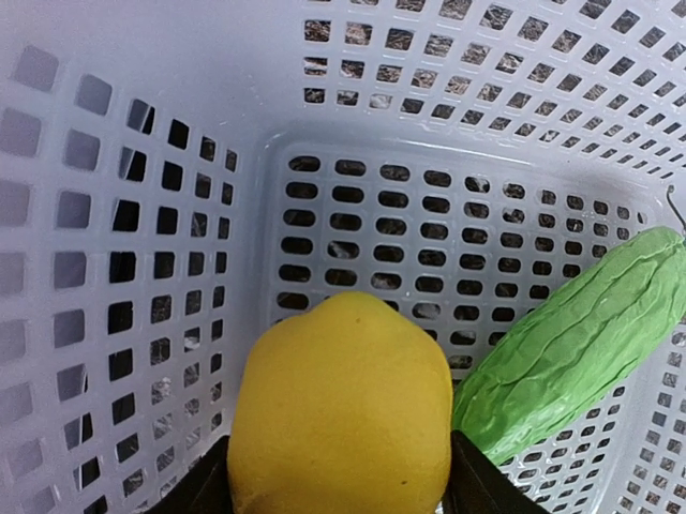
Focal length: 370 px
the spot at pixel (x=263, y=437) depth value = 7cm
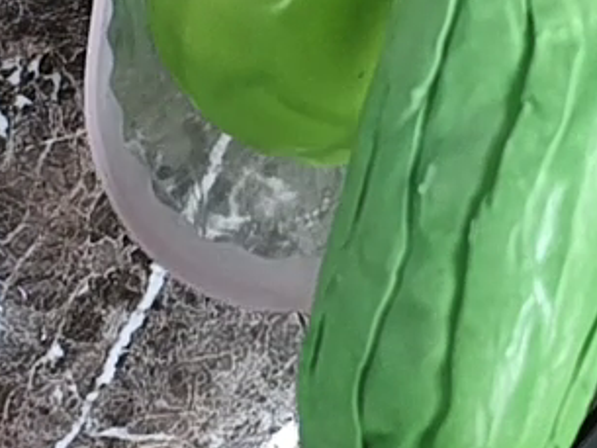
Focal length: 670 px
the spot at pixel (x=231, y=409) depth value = 30cm
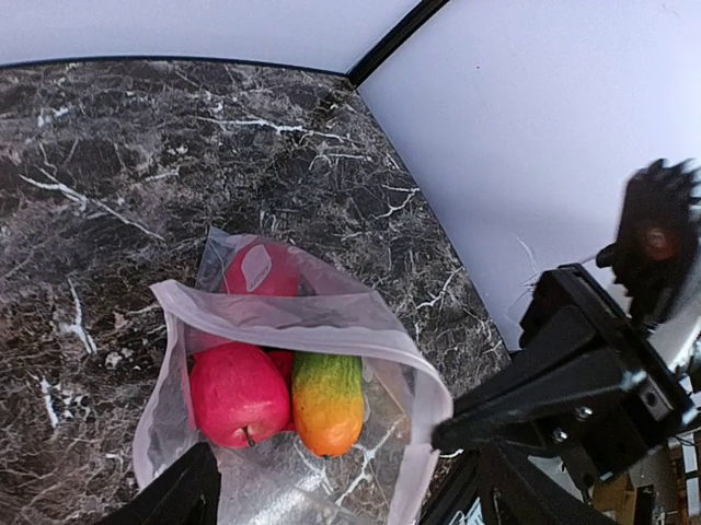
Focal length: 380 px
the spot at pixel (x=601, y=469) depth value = 13cm
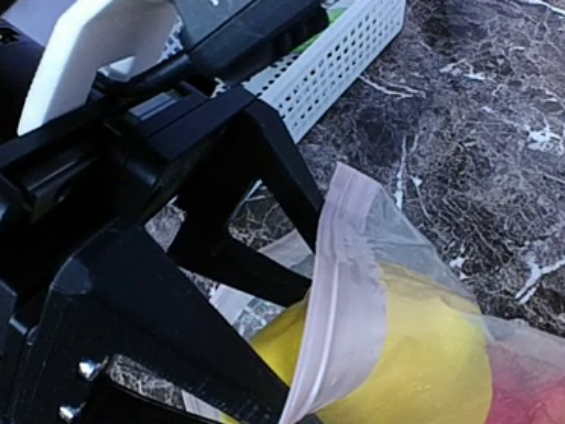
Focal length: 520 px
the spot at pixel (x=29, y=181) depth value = 10cm
